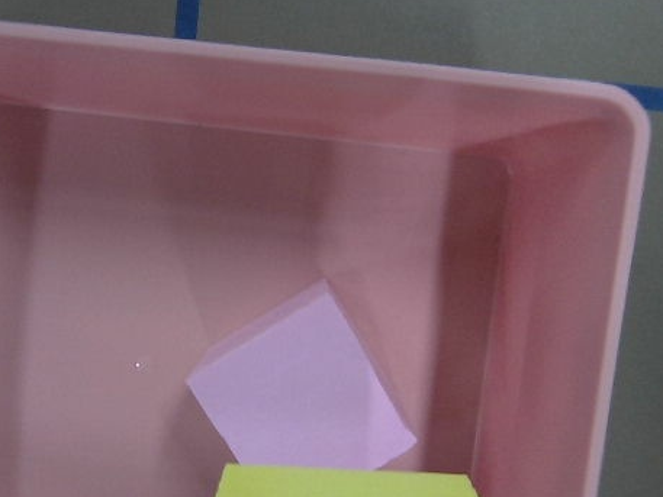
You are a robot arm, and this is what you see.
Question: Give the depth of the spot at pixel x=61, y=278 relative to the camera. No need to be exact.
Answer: 30 cm

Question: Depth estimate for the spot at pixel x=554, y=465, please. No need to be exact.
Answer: 22 cm

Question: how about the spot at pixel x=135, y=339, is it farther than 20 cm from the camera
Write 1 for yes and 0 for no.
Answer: 1

